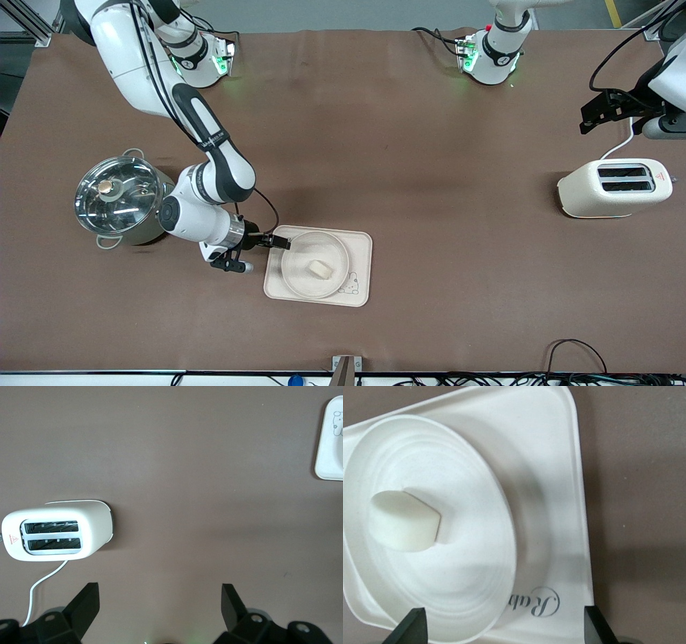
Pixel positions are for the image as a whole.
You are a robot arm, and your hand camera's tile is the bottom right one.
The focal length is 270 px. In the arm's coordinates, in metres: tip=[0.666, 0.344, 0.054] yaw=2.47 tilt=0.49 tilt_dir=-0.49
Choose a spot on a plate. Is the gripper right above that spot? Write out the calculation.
Plate: at (463, 554)
Going straight down, the gripper lands at: (540, 577)
Error right in the picture ~ -0.072 m
Error up in the picture ~ 0.009 m
Picture right, in the arm's axes = (cos(yaw), sin(yaw)) = (cos(2.47), sin(2.47)) = (-0.783, 0.622)
Picture up, in the arm's axes = (-sin(yaw), cos(yaw)) = (-0.622, -0.783)
Move = error right * picture right + error up * picture up = -0.072 * (-0.783, 0.622) + 0.009 * (-0.622, -0.783) = (0.051, -0.052) m
New position = tip + move = (0.666, 0.344) + (0.051, -0.052) = (0.717, 0.292) m
Length of the move = sqrt(0.051**2 + (-0.052)**2) = 0.073 m
Lined up (within 0.02 m)? 0.073 >= 0.02, so no
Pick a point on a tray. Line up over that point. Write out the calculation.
Tray: at (553, 472)
Going straight down, the gripper lands at: (540, 577)
Error right in the picture ~ 0.010 m
Error up in the picture ~ 0.082 m
Picture right, in the arm's axes = (cos(yaw), sin(yaw)) = (cos(2.47), sin(2.47)) = (-0.783, 0.622)
Picture up, in the arm's axes = (-sin(yaw), cos(yaw)) = (-0.622, -0.783)
Move = error right * picture right + error up * picture up = 0.010 * (-0.783, 0.622) + 0.082 * (-0.622, -0.783) = (-0.059, -0.058) m
New position = tip + move = (0.666, 0.344) + (-0.059, -0.058) = (0.607, 0.286) m
Length of the move = sqrt((-0.059)**2 + (-0.058)**2) = 0.083 m
Lined up before the move (within 0.02 m)? 0.083 >= 0.02, so no
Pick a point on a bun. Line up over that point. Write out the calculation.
Bun: at (405, 520)
Going straight down, the gripper lands at: (540, 577)
Error right in the picture ~ -0.097 m
Error up in the picture ~ 0.045 m
Picture right, in the arm's axes = (cos(yaw), sin(yaw)) = (cos(2.47), sin(2.47)) = (-0.783, 0.622)
Picture up, in the arm's axes = (-sin(yaw), cos(yaw)) = (-0.622, -0.783)
Move = error right * picture right + error up * picture up = -0.097 * (-0.783, 0.622) + 0.045 * (-0.622, -0.783) = (0.048, -0.096) m
New position = tip + move = (0.666, 0.344) + (0.048, -0.096) = (0.714, 0.248) m
Length of the move = sqrt(0.048**2 + (-0.096)**2) = 0.107 m
Lined up before the move (within 0.02 m)? 0.107 >= 0.02, so no
